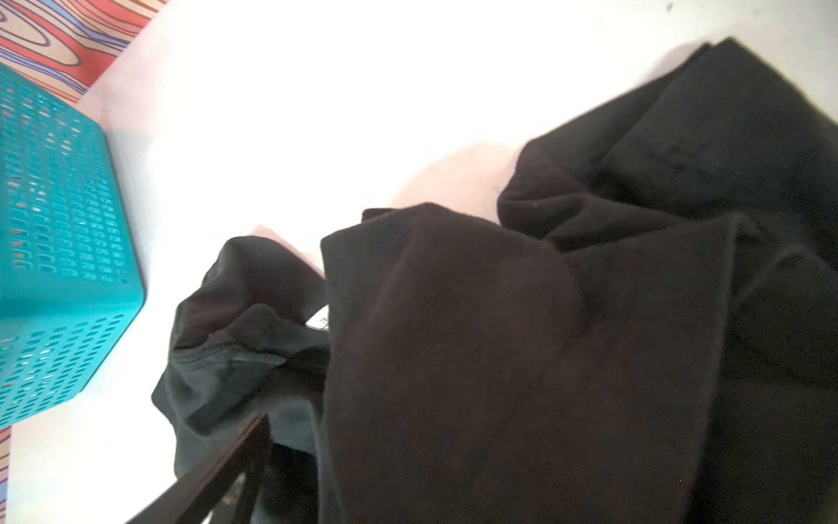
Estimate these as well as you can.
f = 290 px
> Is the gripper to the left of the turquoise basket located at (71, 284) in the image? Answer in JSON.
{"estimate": false}
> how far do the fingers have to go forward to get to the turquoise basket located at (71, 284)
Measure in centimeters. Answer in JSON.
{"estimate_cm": 16.2}
